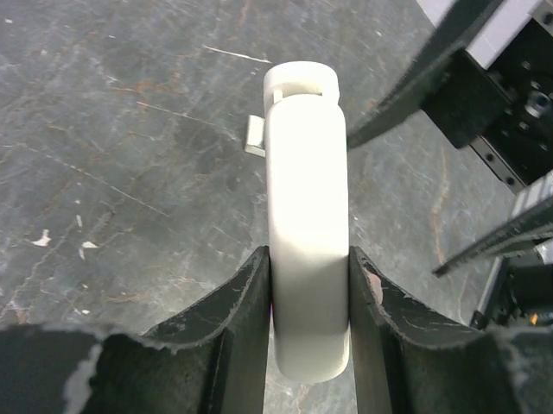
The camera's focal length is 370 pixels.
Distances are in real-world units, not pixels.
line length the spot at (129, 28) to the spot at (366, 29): 301 millimetres.
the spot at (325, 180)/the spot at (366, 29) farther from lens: The spot at (366, 29).
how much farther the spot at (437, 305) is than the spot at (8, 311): 169 millimetres.
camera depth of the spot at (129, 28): 316 millimetres.
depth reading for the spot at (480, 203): 496 millimetres.
